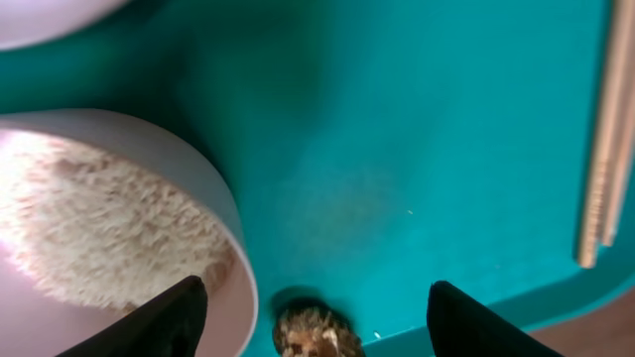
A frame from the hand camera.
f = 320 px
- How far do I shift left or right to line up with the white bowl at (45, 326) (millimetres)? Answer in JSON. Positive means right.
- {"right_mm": -114}
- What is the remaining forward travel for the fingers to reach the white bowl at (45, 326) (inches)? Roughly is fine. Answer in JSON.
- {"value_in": 1}
